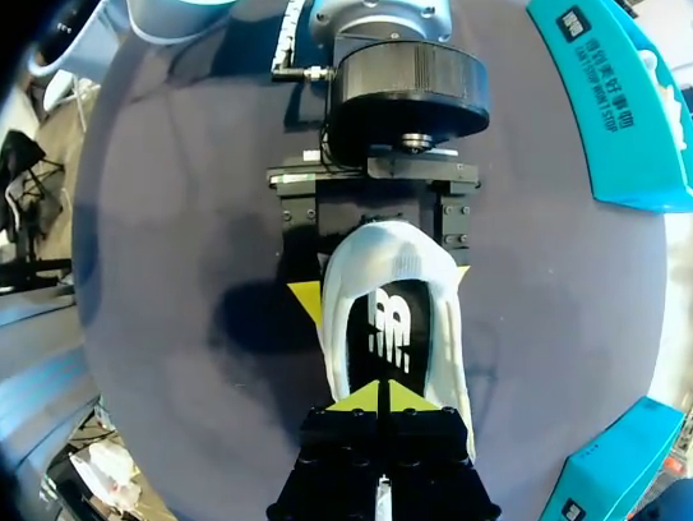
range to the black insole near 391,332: 17.3 centimetres
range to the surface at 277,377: 20.8 centimetres
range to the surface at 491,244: 21.6 centimetres
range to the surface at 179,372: 20.2 centimetres
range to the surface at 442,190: 16.5 centimetres
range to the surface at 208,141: 20.2 centimetres
